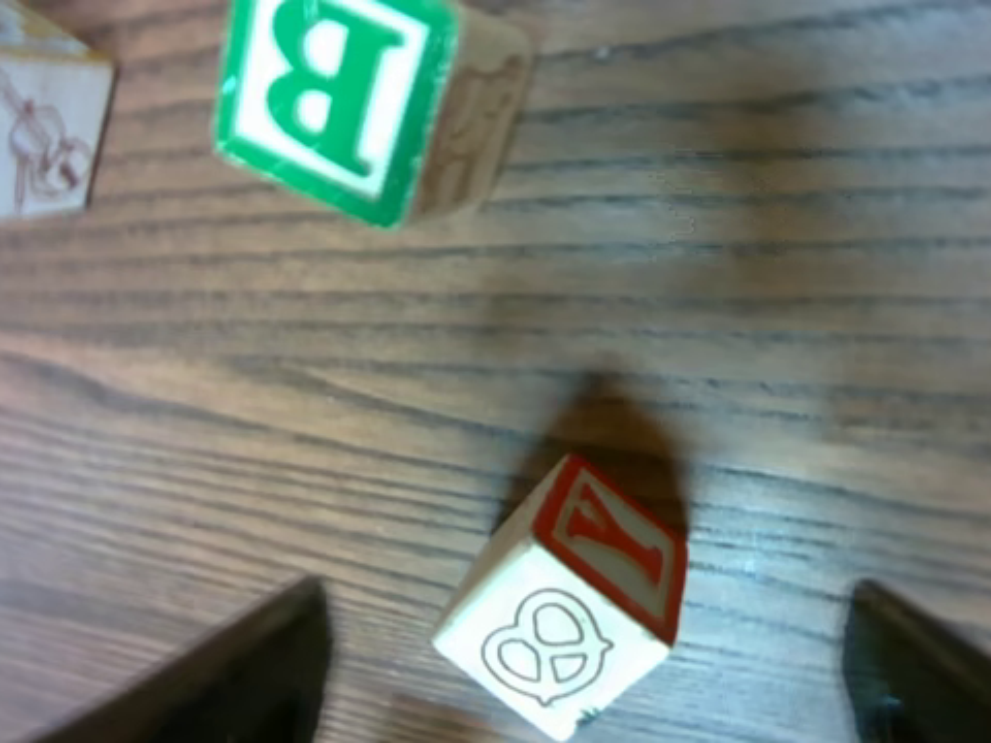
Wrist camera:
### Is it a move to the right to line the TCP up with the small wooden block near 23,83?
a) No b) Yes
a

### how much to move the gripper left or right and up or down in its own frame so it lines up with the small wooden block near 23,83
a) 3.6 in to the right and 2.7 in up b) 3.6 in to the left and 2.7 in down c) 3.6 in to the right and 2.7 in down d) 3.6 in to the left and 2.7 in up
d

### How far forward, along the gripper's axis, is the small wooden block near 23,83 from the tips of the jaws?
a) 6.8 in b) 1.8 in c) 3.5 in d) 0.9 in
b

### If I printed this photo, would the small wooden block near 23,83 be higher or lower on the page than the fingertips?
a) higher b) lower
a

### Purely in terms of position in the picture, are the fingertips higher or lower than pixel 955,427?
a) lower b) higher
a

